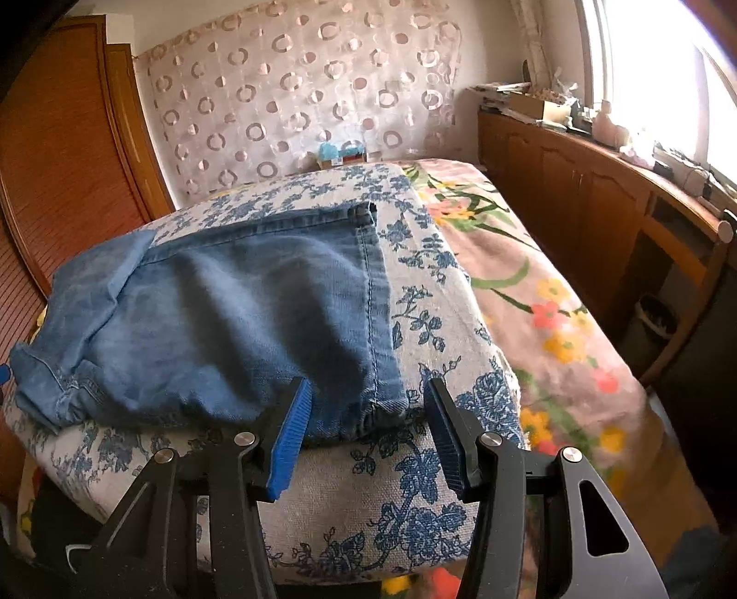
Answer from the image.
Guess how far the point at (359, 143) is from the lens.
Around 184 cm.
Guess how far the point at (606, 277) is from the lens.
Around 86 cm.
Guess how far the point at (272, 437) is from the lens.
Around 8 cm.
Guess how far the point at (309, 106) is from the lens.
Around 162 cm.
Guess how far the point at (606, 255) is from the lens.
Around 84 cm.
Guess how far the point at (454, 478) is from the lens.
Around 7 cm.
